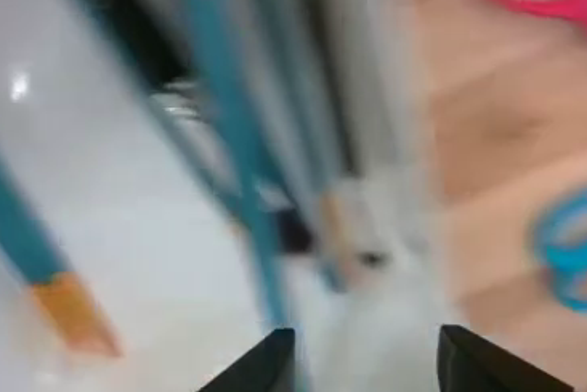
Question: Say whether the grey stick at pixel column 348, row 114 is less than 30 millimetres from the pincer tips.
Answer: nope

